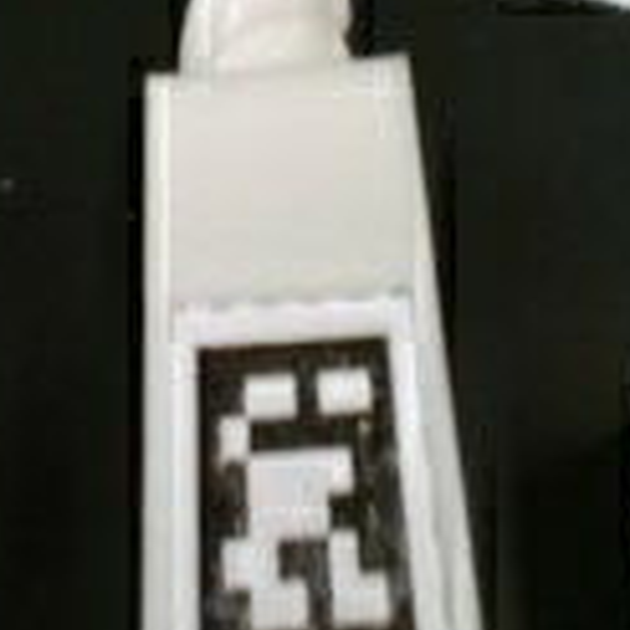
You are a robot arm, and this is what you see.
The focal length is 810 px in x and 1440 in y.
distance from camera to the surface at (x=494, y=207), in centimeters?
13.1 centimeters.

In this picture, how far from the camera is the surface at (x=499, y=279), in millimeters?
126 millimeters.

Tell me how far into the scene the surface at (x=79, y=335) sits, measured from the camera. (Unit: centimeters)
11.5 centimeters.

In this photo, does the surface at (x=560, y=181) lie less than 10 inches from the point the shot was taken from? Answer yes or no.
Yes.

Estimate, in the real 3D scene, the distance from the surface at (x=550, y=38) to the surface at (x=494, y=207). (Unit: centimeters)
2.5 centimeters.

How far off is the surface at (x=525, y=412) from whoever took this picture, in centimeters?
11.9 centimeters.

